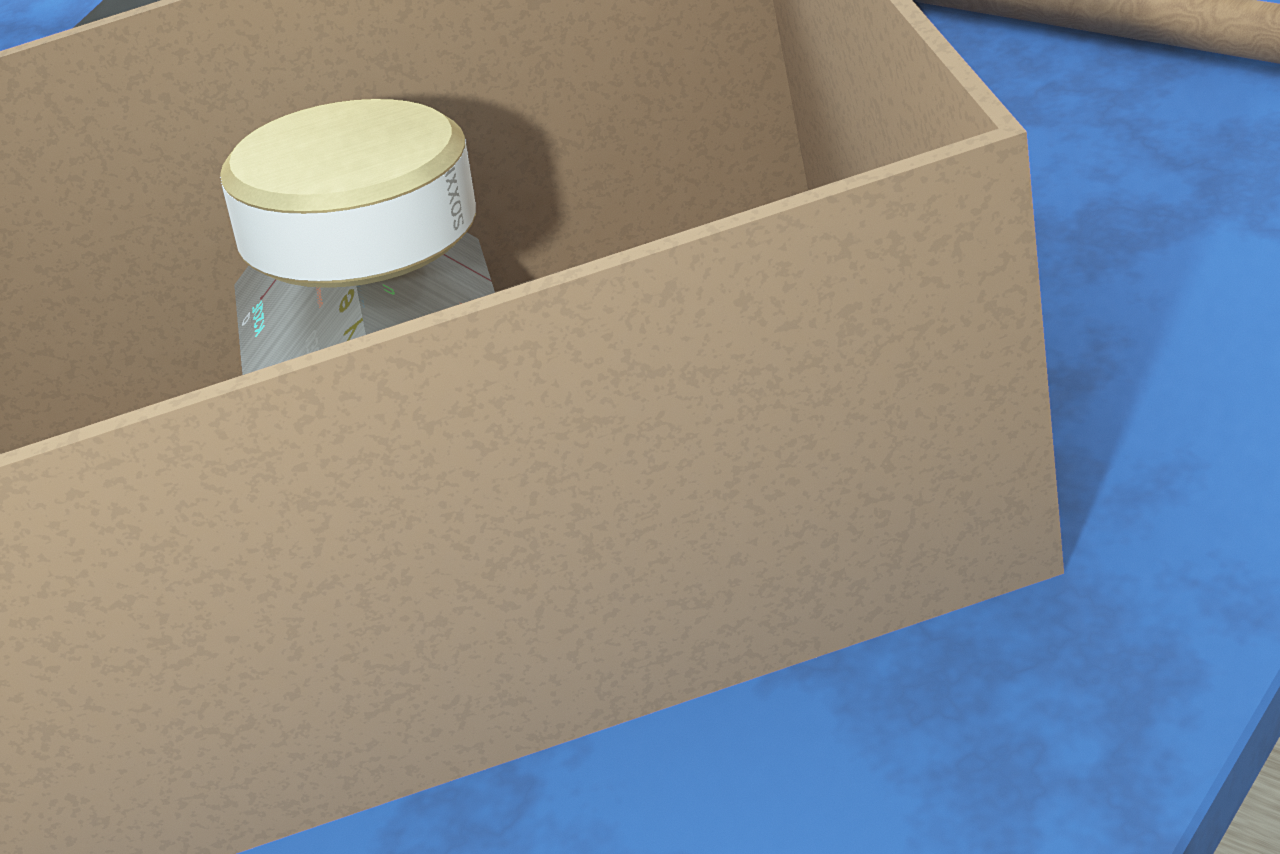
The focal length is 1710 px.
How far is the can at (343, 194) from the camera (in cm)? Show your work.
Actual span ≈ 8.2 cm
Opposite edges: (230, 215), (469, 171)
Apparent span = √((469 − 230)² + (215 − 171)²) = 243 px
Depth = focal length × actual span / apparent span = 1710 × 8.2 / 243 = 57.7 cm
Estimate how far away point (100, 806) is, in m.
0.520
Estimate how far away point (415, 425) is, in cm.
46.1
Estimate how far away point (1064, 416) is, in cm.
61.3
